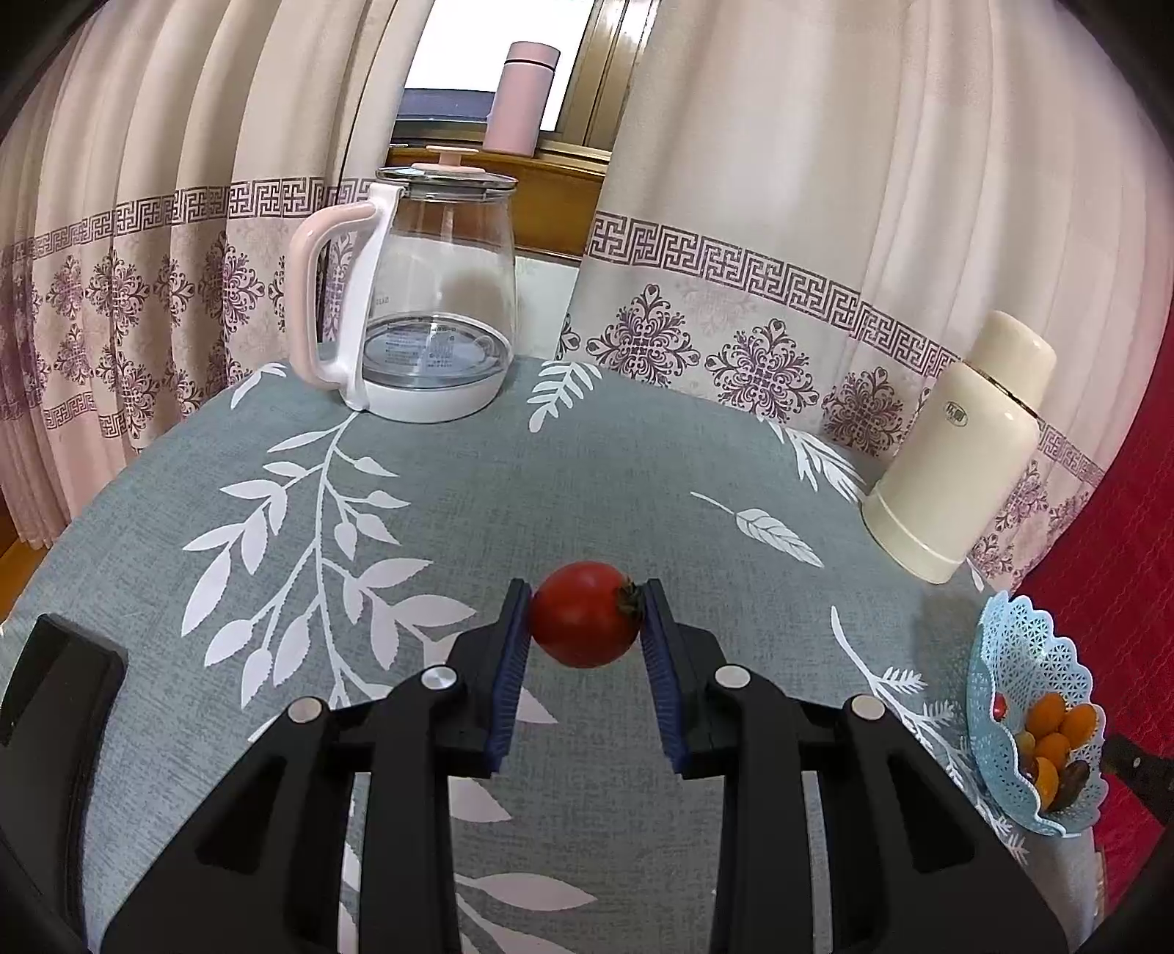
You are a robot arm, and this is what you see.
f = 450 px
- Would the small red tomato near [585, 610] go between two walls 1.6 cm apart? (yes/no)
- no
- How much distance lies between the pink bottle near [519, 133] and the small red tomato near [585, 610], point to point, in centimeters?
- Approximately 53.7 cm.
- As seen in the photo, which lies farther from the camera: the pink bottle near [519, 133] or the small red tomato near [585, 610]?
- That's the pink bottle.
